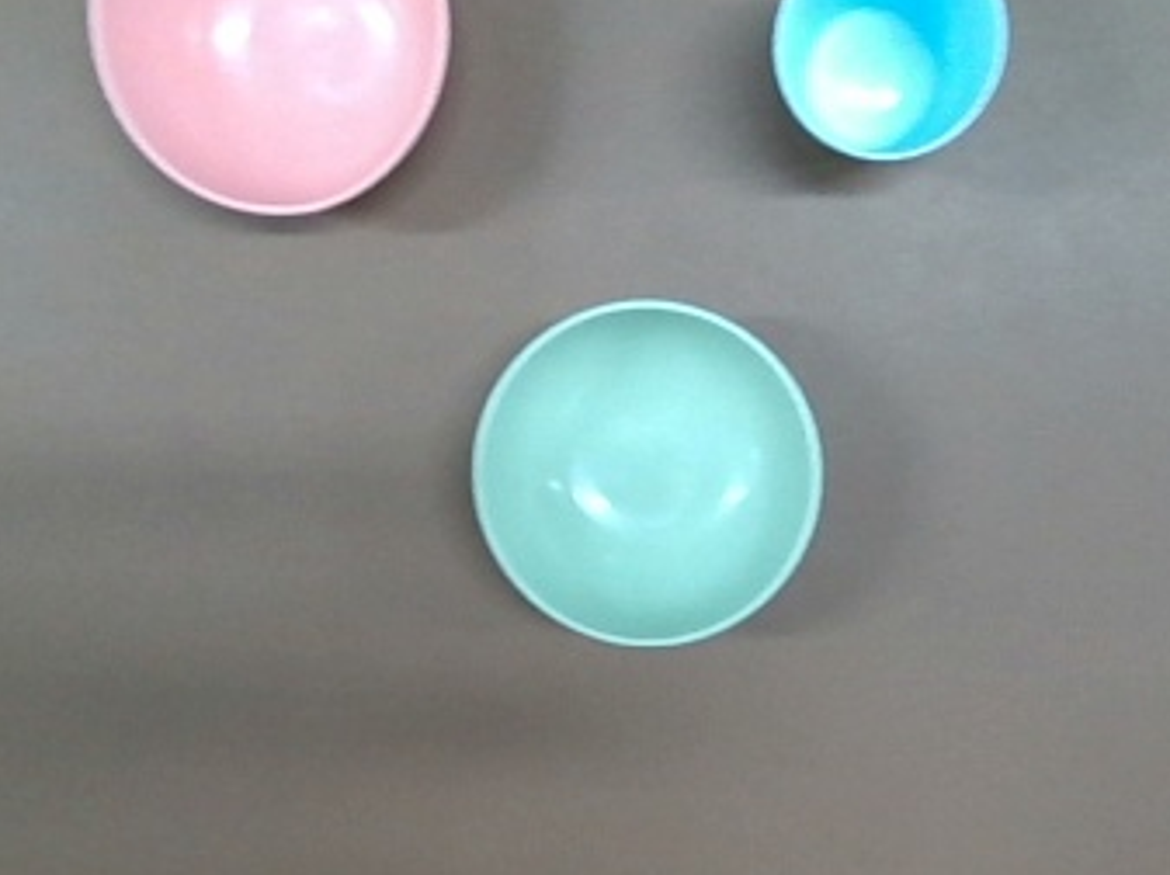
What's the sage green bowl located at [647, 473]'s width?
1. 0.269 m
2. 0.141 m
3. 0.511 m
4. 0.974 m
2.
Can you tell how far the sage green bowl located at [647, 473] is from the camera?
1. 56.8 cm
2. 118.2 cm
1.
